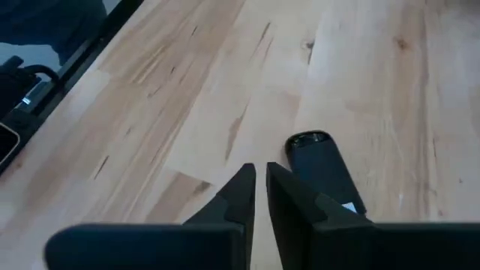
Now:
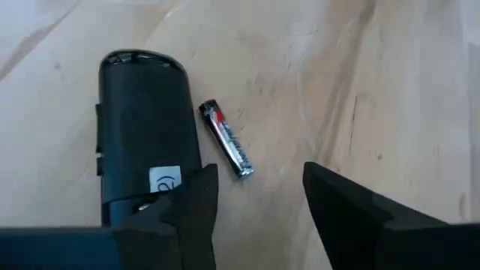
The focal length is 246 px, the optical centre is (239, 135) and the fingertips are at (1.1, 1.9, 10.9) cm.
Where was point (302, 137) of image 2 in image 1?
[406, 172]
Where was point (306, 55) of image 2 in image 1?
[392, 112]
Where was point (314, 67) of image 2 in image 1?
[400, 120]
